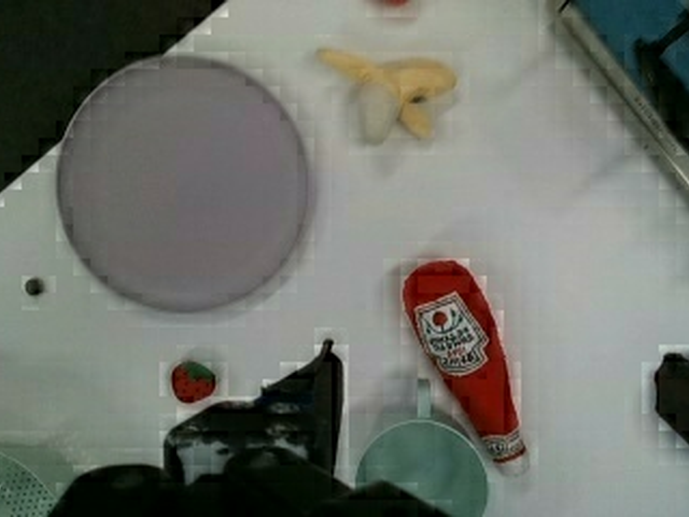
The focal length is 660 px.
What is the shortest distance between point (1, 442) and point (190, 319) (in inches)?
8.28

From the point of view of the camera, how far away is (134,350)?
639mm

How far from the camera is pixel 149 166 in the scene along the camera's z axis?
0.615 m

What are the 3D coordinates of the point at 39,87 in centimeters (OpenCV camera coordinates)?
(-53.6, -30.2, 119.3)

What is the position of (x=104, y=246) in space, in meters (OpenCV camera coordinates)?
(-0.218, -0.011, 0.614)

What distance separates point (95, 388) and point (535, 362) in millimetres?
419

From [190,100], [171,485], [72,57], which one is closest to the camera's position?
[171,485]

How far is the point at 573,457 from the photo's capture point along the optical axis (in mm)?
641

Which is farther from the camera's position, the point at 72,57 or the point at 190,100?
the point at 72,57

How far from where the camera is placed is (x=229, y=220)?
2.040 ft

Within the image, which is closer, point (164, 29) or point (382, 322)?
point (382, 322)

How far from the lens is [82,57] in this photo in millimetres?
1193

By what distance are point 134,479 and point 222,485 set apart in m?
0.014

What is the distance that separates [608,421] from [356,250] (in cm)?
29.3

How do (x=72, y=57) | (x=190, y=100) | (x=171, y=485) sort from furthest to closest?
(x=72, y=57) → (x=190, y=100) → (x=171, y=485)

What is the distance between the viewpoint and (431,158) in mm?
626

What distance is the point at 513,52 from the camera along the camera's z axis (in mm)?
618

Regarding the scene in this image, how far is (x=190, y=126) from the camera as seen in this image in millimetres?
609

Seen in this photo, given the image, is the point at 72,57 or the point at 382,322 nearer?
the point at 382,322

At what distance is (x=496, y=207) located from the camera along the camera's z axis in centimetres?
63.1

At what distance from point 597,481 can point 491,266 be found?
0.231 m

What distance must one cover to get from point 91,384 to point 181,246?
157 millimetres

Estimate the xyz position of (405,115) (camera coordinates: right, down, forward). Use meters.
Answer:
(0.057, -0.132, 0.611)
